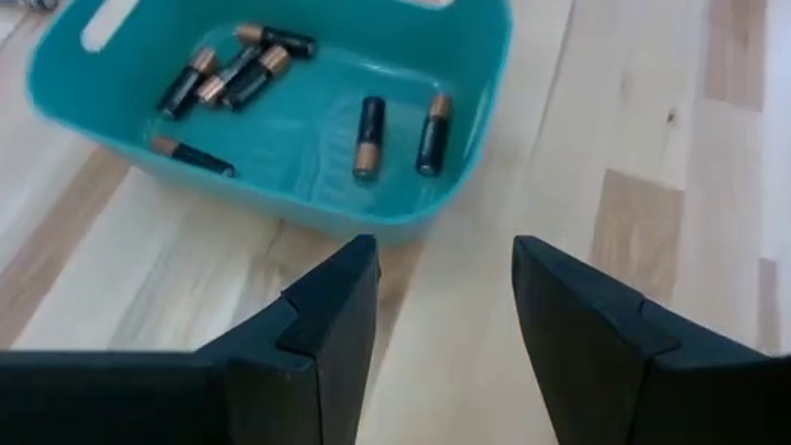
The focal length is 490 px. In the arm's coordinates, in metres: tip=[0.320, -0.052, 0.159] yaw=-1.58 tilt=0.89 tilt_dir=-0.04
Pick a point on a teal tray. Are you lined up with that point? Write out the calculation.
Teal tray: pixel (94, 88)
Spot straight below the gripper: (412, 377)
Error right in the image ≈ -0.166 m
Error up in the image ≈ 0.128 m
Image right, in the arm's axes = (cos(yaw), sin(yaw)) = (cos(-1.58), sin(-1.58)) = (-0.009, -1.000)
Image up, in the arm's axes = (-sin(yaw), cos(yaw)) = (1.000, -0.009)
Move = error right × image right + error up × image up = -0.166 × (-0.009, -1.000) + 0.128 × (1.000, -0.009) = (0.129, 0.165) m
Target = tip + move = (0.320, -0.052) + (0.129, 0.165) = (0.449, 0.113) m
Distance to move = √(0.129² + 0.165²) = 0.209 m
Lined up (within 0.02 m)? 0.209 ≥ 0.02, so no
